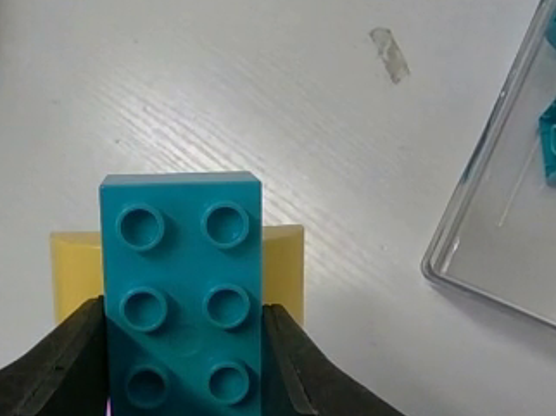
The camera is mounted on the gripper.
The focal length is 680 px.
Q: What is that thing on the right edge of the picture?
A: A clear plastic container
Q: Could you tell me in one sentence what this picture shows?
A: A dark gripper holds a teal toy brick with round studs in front of a yellow object, above a pale surface with a clear plastic container off to the right.
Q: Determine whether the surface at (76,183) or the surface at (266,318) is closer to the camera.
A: Should be the surface at (266,318).
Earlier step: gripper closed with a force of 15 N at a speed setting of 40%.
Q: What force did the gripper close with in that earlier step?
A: 15 N
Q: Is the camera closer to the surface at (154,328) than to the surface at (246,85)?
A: yes
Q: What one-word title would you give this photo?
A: Grasp
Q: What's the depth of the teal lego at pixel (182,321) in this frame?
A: The teal lego at pixel (182,321) sits about 0.130m away.
